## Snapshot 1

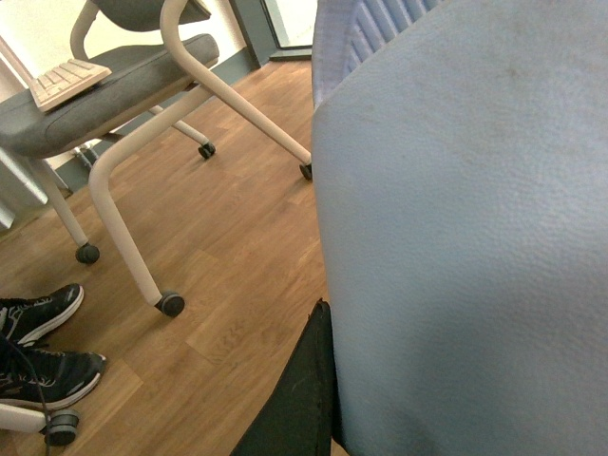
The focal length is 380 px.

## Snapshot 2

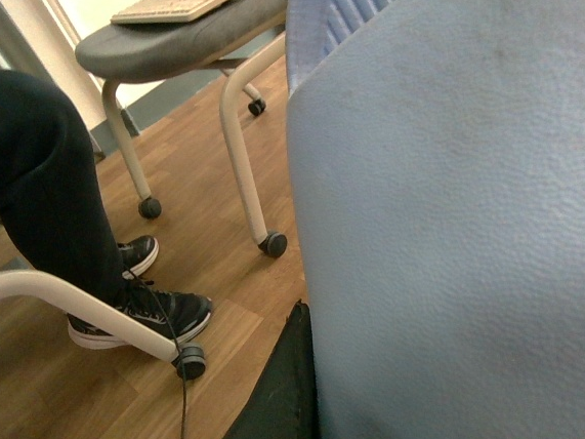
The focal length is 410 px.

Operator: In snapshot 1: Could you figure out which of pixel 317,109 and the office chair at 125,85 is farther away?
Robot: The office chair at 125,85 is farther.
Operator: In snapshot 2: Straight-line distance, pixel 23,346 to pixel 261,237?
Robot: About 62.4 centimetres, straight-line.
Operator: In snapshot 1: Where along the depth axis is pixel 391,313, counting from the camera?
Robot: I'd estimate 6.7 centimetres.
